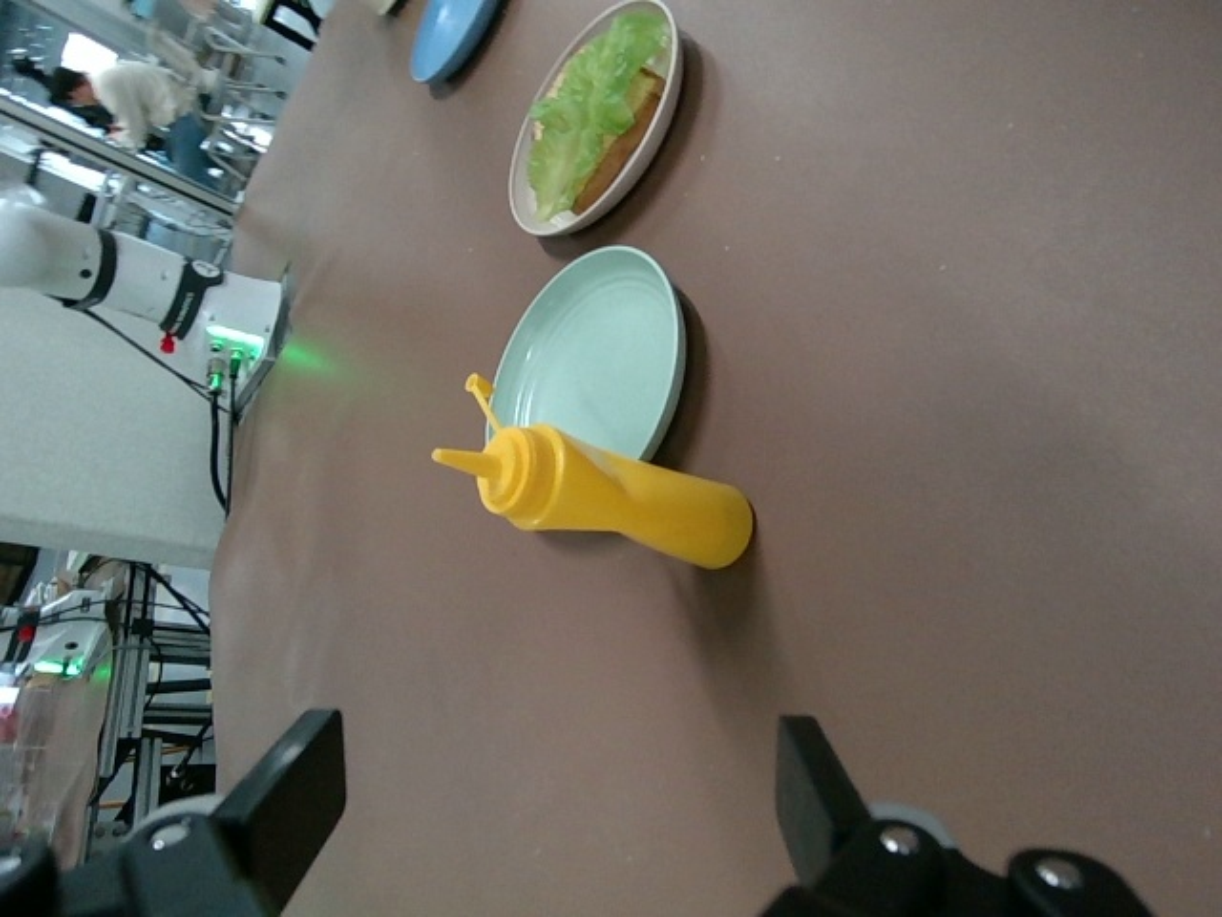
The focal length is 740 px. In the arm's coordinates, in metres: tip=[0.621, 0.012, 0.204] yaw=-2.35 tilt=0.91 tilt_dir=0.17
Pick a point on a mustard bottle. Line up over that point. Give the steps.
Mustard bottle: pixel (545, 478)
Going straight down, the gripper lands at: (947, 728)
Gap right in the image: about -0.097 m
Gap up in the image: about 0.101 m
Image right, in the arm's axes = (cos(yaw), sin(yaw)) = (cos(-2.35), sin(-2.35)) = (-0.703, -0.711)
Image up, in the arm's axes = (-sin(yaw), cos(yaw)) = (0.711, -0.703)
Move = gap right * image right + gap up * image up = -0.097 * (-0.703, -0.711) + 0.101 * (0.711, -0.703) = (0.140, -0.002) m
Goal = tip + move = (0.621, 0.012) + (0.140, -0.002) = (0.761, 0.010) m
Distance to move = sqrt(0.140^2 + (-0.002)^2) = 0.140 m
Lined up to begin with (within 0.02 m)? 0.140 >= 0.02, so no
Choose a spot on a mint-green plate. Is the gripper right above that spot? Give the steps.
Mint-green plate: pixel (592, 363)
Going straight down, the gripper lands at: (947, 728)
Gap right in the image: about -0.215 m
Gap up in the image: about 0.250 m
Image right, in the arm's axes = (cos(yaw), sin(yaw)) = (cos(-2.35), sin(-2.35)) = (-0.703, -0.711)
Image up, in the arm's axes = (-sin(yaw), cos(yaw)) = (0.711, -0.703)
Move = gap right * image right + gap up * image up = -0.215 * (-0.703, -0.711) + 0.250 * (0.711, -0.703) = (0.329, -0.023) m
Goal = tip + move = (0.621, 0.012) + (0.329, -0.023) = (0.950, -0.011) m
Distance to move = sqrt(0.329^2 + (-0.023)^2) = 0.330 m
Lined up (within 0.02 m)? 0.330 >= 0.02, so no
